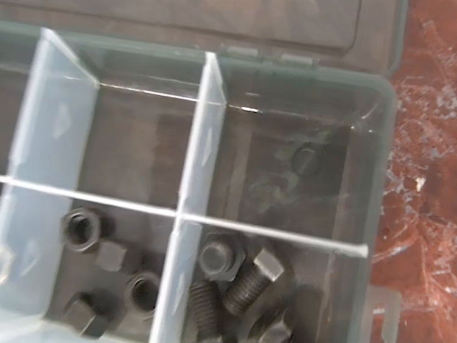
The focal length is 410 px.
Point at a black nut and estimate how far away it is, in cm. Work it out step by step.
Position in the image: (82, 316)
Edge pixels: (69, 301), (102, 334)
Size in the image = √((102 − 69)² + (334 − 301)²) = 47 px
Actual size ≈ 2.2 cm
Depth = focal length × actual size ÷ size in the image = 410 × 2.2 ÷ 47 = 19.2 cm
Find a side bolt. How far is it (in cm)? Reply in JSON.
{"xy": [260, 273], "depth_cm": 19.5}
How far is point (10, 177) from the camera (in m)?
0.170
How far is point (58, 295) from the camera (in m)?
0.219
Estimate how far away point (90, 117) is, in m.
0.225
